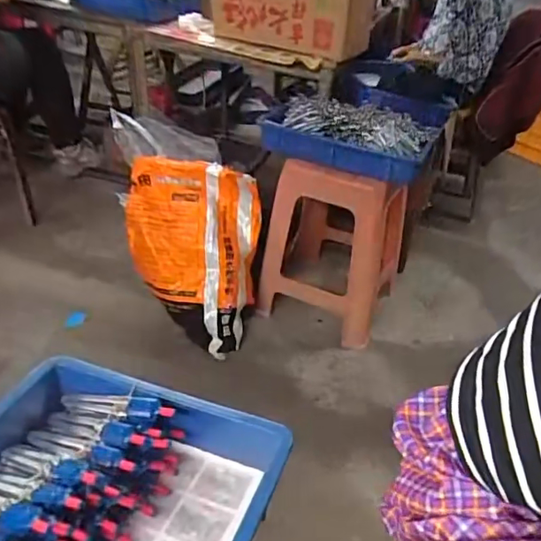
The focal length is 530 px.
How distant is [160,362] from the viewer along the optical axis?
147.5 cm

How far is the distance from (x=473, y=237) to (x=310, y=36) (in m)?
1.101

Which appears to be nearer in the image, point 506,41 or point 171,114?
point 506,41

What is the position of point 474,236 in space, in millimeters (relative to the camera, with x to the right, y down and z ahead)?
(844, -140, 2098)

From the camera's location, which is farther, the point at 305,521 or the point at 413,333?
the point at 413,333

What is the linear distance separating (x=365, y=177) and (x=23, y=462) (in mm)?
947

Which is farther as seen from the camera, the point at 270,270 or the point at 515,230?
the point at 515,230

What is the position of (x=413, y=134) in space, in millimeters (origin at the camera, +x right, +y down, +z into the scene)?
(357, -334, 1295)

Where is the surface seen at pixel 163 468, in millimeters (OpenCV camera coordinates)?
(-107, 203, 541)

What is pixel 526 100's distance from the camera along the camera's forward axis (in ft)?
5.760

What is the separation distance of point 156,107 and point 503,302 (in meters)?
1.594

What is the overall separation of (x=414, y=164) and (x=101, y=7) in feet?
3.042

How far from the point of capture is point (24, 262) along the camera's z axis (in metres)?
1.726

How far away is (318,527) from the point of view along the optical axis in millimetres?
1000

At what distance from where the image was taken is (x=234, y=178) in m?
1.337

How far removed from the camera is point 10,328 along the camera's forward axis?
143.1 centimetres

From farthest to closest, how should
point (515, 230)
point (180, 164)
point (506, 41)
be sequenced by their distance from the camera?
1. point (515, 230)
2. point (506, 41)
3. point (180, 164)

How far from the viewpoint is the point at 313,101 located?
139.1cm

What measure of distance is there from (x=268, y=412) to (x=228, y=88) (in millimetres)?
1825

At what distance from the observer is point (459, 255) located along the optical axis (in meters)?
2.082

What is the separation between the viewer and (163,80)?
8.785 feet

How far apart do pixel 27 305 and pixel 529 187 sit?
1.967 m

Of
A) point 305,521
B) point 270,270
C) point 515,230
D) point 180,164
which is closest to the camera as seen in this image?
point 305,521
